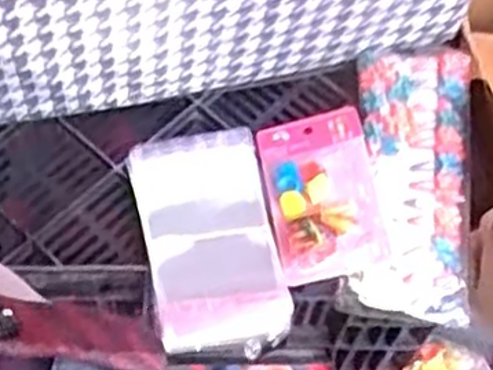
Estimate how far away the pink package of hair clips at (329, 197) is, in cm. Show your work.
Endpoints: (303, 118), (339, 279)
Real size: about 12.3 cm
Size in pixels = sqrt((339 - 303)^2 + (279 - 118)^2) = 165 px
Focal length: about 890 px
Distance = focal length * real size / size in pixels = 890 * 12.3 / 165 = 66.3 cm
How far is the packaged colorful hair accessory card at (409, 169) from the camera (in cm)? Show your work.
Endpoints: (412, 53), (407, 317)
Real size: about 20.0 cm
Size in pixels = sqrt((412 - 407)^2 + (317 - 53)^2) = 264 px
Distance = focal length * real size / size in pixels = 890 * 20.0 / 264 = 67.4 cm
